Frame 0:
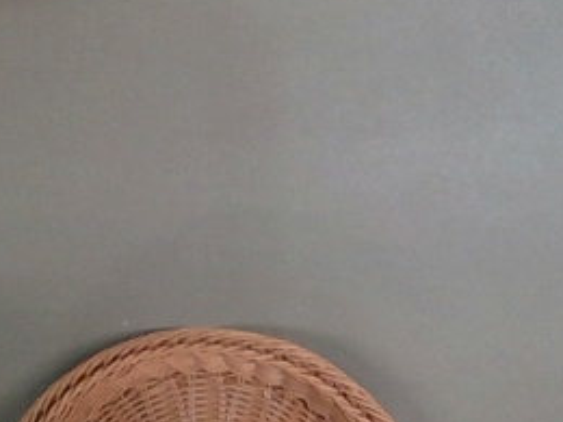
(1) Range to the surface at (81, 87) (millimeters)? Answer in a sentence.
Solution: The surface at (81, 87) appears at a camera distance of 575 millimeters.
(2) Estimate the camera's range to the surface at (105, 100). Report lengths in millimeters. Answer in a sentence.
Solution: The surface at (105, 100) lies at roughly 576 millimeters from the camera.
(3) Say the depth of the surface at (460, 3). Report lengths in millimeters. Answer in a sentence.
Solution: As far as I can tell, the surface at (460, 3) is 585 millimeters from the camera.
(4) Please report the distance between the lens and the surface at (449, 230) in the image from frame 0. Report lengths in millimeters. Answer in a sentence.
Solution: Looking through the camera, the surface at (449, 230) in the image from frame 0 is about 589 millimeters away.
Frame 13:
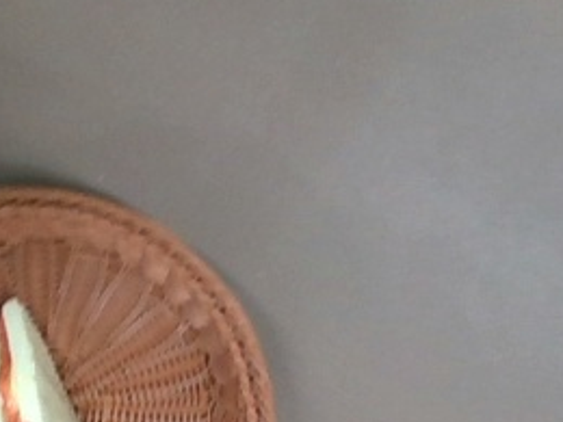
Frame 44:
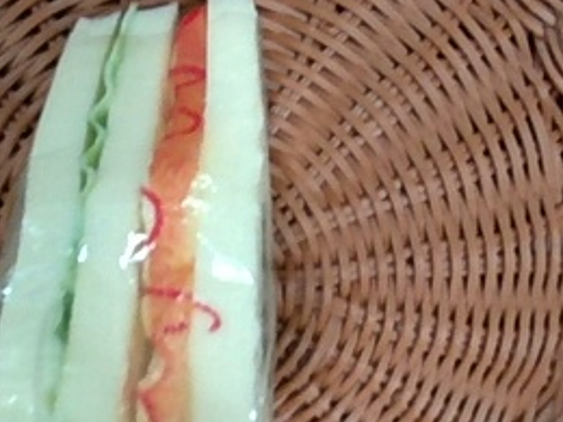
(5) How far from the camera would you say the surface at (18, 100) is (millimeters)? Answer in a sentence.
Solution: The surface at (18, 100) lies at roughly 234 millimeters from the camera.
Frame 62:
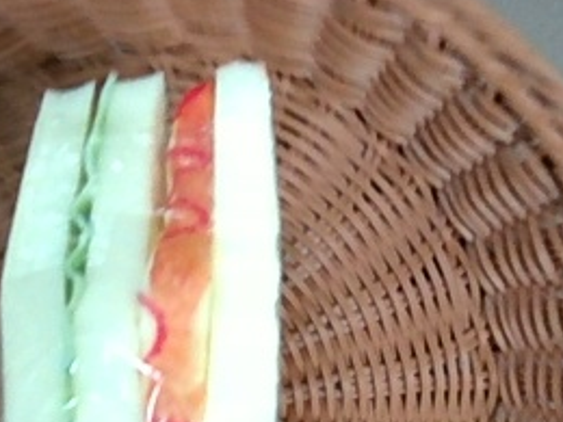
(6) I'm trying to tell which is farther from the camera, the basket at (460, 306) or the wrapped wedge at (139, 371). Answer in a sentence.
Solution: Seen from the camera, of the basket at (460, 306) and the wrapped wedge at (139, 371) the further one is the basket.
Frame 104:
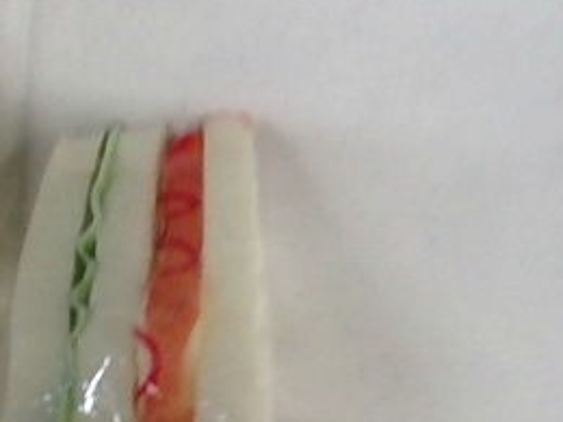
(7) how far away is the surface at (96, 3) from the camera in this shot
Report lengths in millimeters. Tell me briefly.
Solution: The surface at (96, 3) is at a depth of 202 millimeters.
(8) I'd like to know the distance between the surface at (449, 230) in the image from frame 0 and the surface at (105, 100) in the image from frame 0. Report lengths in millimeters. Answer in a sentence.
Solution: From the surface at (449, 230) in the image from frame 0 to the surface at (105, 100) in the image from frame 0 it is 253 millimeters.
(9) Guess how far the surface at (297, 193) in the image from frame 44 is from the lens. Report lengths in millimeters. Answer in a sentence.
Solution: The z-distance from the camera to the surface at (297, 193) in the image from frame 44 is 237 millimeters.
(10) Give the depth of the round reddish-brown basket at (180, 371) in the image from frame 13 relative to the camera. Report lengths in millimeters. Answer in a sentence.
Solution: The depth of the round reddish-brown basket at (180, 371) in the image from frame 13 is 544 millimeters.
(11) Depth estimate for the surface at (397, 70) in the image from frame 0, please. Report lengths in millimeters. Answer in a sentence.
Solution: From where the picture was taken, the surface at (397, 70) in the image from frame 0 is about 585 millimeters away.
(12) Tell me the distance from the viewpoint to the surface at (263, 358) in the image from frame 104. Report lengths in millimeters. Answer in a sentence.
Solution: The estimated depth of the surface at (263, 358) in the image from frame 104 from the camera is 158 millimeters.
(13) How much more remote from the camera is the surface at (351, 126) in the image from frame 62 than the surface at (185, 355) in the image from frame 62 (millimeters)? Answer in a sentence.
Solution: How much farther the surface at (351, 126) in the image from frame 62 is than the surface at (185, 355) in the image from frame 62 from the camera: 129 millimeters.
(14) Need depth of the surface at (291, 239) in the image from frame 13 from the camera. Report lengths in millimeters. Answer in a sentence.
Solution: The distance from the camera to the surface at (291, 239) in the image from frame 13 is 555 millimeters.
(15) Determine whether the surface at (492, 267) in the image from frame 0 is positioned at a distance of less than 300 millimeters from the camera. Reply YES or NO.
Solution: NO
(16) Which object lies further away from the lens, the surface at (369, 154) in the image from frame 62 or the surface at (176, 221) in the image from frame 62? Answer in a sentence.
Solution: As for the surface at (369, 154) in the image from frame 62 and the surface at (176, 221) in the image from frame 62, the farther away is the surface at (369, 154) in the image from frame 62.
